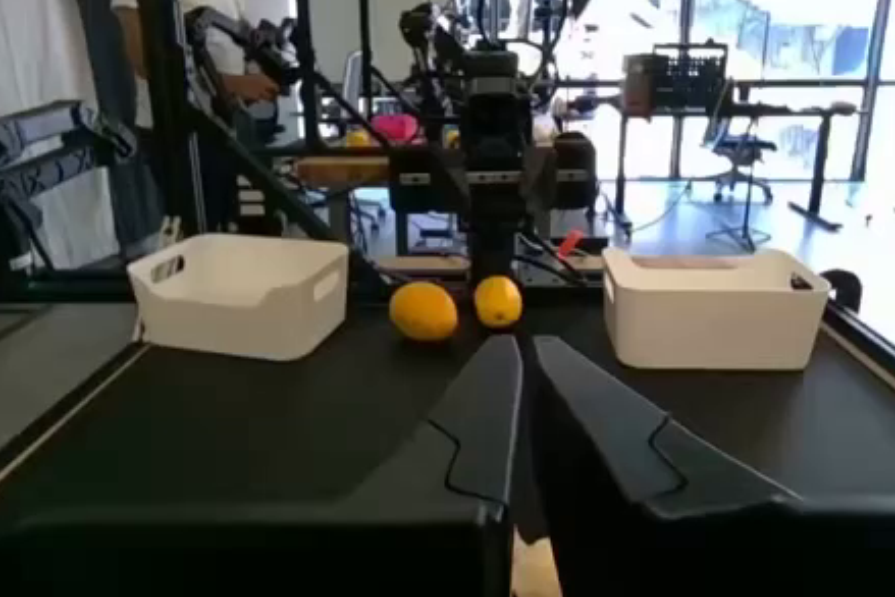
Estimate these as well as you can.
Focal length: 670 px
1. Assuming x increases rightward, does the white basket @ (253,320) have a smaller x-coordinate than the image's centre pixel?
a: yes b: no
a
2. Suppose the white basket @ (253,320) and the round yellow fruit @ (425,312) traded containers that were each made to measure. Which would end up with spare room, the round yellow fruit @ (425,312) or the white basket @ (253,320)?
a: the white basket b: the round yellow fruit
b
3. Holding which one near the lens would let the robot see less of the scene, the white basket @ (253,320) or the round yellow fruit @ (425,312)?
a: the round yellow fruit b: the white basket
b
